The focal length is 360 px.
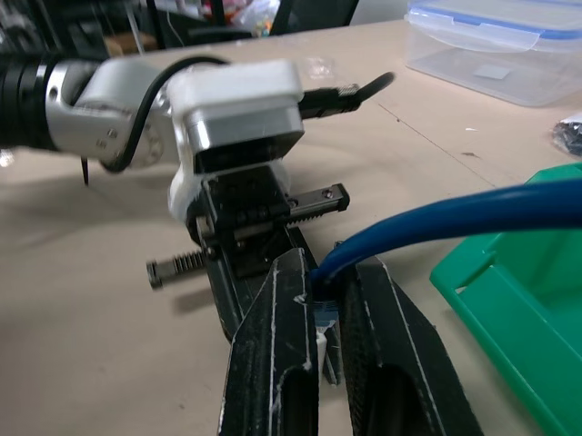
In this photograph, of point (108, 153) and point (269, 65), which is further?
point (108, 153)

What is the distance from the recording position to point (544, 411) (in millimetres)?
111

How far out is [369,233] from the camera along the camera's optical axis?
68 mm

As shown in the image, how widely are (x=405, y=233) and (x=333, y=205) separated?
112 millimetres

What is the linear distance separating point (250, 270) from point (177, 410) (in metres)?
0.063

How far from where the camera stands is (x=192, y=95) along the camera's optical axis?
0.396 feet

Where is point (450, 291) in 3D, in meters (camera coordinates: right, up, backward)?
(0.066, -0.029, -0.143)

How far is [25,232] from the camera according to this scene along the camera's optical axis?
0.238 metres

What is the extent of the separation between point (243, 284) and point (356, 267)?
0.080 meters

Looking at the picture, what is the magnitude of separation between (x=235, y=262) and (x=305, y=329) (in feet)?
0.304

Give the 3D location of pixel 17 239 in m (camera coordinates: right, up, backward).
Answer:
(-0.177, -0.014, -0.233)

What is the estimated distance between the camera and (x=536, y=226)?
5.3cm

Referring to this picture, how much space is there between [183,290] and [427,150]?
0.780 feet

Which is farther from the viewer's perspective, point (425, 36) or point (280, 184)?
point (425, 36)

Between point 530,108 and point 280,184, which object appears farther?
point 530,108

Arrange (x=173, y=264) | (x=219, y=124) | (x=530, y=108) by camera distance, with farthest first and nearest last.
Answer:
1. (x=530, y=108)
2. (x=173, y=264)
3. (x=219, y=124)

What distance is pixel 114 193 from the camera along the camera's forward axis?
10.38 inches

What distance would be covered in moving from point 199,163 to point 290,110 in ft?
0.133

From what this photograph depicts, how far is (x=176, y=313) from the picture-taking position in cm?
18.0

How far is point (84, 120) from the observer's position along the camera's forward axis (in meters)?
0.194

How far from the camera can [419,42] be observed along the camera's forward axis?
0.410 m

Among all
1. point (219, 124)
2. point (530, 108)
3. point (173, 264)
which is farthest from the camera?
point (530, 108)

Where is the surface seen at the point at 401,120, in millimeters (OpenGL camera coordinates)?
(118, 101, -368)
